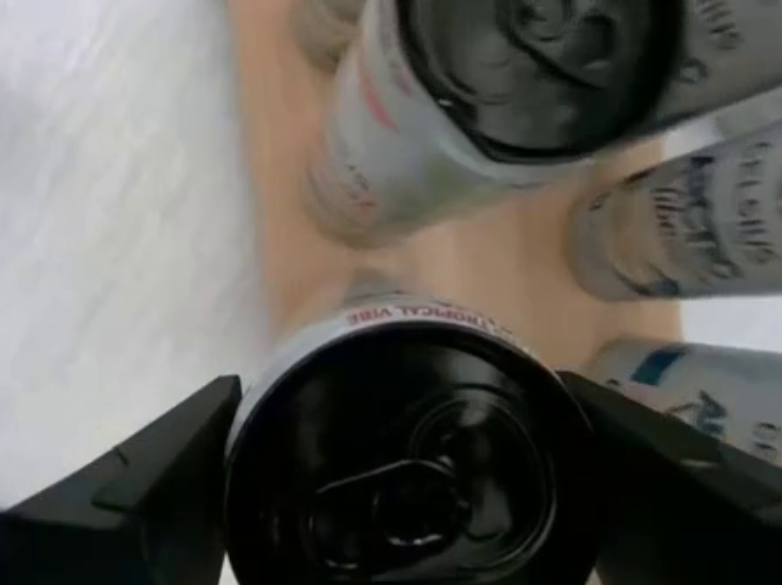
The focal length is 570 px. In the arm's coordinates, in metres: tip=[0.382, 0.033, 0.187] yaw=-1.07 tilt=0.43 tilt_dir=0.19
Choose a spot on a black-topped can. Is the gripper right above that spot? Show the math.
Black-topped can: at (416, 482)
Spot straight below the gripper: (395, 409)
Error right in the picture ≈ -0.003 m
Error up in the picture ≈ -0.007 m
Picture right, in the arm's axes = (cos(yaw), sin(yaw)) = (cos(-1.07), sin(-1.07)) = (0.480, -0.877)
Picture up, in the arm's axes = (-sin(yaw), cos(yaw)) = (0.877, 0.480)
Move = error right · picture right + error up · picture up = -0.003 · (0.480, -0.877) + (-0.007) · (0.877, 0.480) = (-0.008, -0.001) m
Target = tip + move = (0.382, 0.033) + (-0.008, -0.001) = (0.374, 0.032) m
Length of the move = √((-0.008)² + (-0.001)²) = 0.008 m
Lined up (within 0.02 m)? 0.008 < 0.02, so yes
